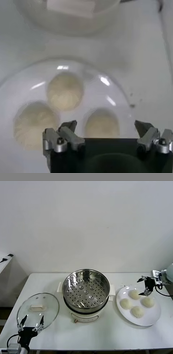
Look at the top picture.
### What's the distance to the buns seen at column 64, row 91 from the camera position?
35.4 cm

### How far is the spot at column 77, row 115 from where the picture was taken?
35.2 cm

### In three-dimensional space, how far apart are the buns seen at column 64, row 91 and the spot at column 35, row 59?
10.1 cm

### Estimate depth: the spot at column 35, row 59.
36.3 cm

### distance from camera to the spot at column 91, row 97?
36.7 cm

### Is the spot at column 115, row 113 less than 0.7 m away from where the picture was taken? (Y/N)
Y

